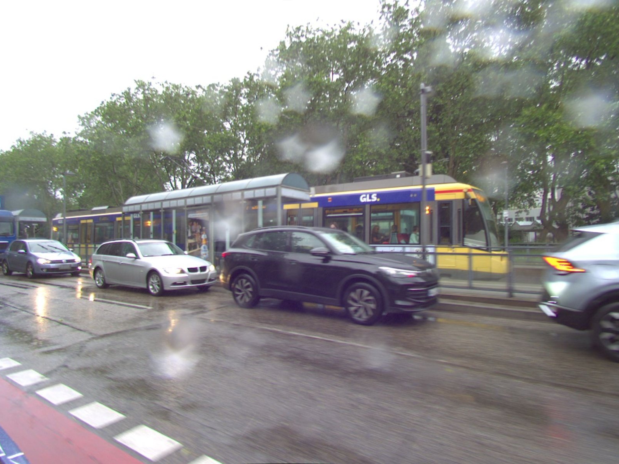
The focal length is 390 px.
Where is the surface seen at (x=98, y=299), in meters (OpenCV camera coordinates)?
(-6.25, 1.93, 11.15)

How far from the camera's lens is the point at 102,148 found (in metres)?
47.9

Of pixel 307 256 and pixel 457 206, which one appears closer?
pixel 307 256

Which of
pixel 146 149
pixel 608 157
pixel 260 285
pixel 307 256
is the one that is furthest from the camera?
pixel 146 149

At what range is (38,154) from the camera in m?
65.0

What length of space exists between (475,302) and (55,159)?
65127 millimetres

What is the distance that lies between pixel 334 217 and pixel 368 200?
52.6 inches

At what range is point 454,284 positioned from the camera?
26.8 ft

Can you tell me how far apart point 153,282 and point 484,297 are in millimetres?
7600

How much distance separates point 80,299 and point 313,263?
6.32 meters

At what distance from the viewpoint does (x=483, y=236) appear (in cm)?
1099

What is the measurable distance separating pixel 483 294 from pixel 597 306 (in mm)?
3369

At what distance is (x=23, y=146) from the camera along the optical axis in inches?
2626

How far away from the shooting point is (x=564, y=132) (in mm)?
22714

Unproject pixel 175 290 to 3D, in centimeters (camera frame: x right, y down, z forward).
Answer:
(-327, 139, 923)

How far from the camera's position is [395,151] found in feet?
95.2

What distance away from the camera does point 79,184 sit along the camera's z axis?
5378cm

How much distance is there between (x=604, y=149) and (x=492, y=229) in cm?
1498

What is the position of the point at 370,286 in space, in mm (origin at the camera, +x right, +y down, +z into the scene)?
(979, 847, 6235)

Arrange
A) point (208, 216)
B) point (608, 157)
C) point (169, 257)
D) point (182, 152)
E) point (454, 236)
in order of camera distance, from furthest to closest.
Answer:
point (182, 152) → point (608, 157) → point (208, 216) → point (454, 236) → point (169, 257)

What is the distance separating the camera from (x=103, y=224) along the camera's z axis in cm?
2214

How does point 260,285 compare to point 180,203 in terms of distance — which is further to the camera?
point 180,203

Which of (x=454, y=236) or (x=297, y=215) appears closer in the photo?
(x=454, y=236)
